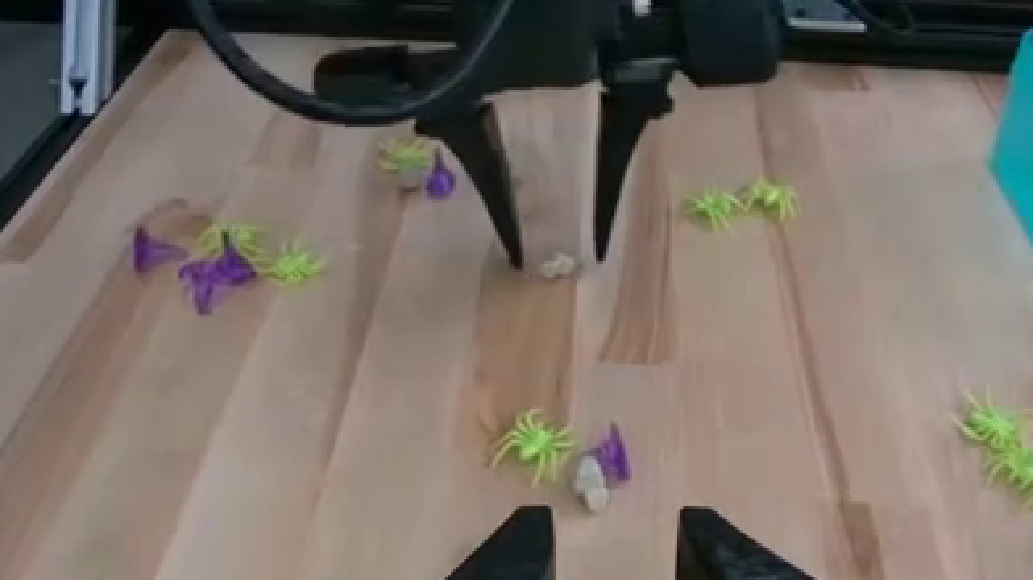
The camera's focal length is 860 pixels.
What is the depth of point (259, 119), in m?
0.473
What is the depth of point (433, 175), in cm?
43.8
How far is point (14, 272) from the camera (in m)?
0.379
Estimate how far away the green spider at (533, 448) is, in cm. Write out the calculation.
True size ≈ 2.4 cm
Edges: (509, 432), (560, 468)
Apparent size = √((560 − 509)² + (468 − 432)²) = 62 px
Depth = focal length × true size ÷ apparent size = 860 × 2.4 ÷ 62 = 33.3 cm
